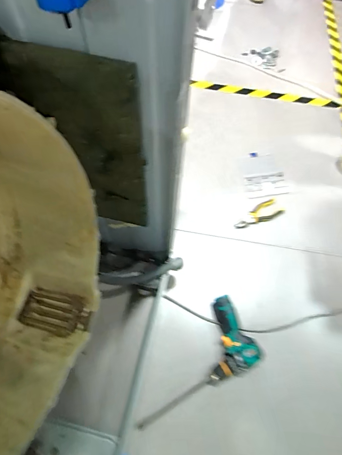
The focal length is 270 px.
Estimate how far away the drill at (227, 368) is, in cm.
77.7
